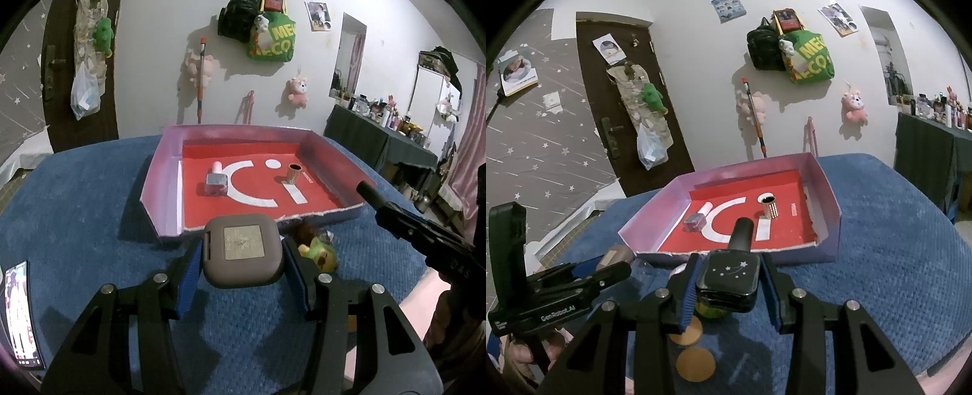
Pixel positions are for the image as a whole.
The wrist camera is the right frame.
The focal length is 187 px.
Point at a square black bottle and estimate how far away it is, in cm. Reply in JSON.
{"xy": [729, 281], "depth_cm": 9.6}
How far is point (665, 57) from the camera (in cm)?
111.6
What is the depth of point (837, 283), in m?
0.168
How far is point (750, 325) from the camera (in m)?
0.163
